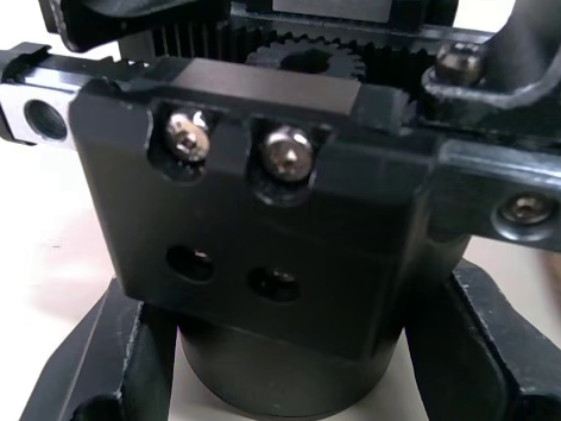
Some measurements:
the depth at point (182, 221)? around 5.3 cm
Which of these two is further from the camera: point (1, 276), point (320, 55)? point (1, 276)
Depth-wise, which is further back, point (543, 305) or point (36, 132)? point (543, 305)
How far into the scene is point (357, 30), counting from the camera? around 6.8 cm
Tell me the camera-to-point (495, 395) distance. around 6.0 cm
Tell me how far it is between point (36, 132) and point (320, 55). around 4.1 cm
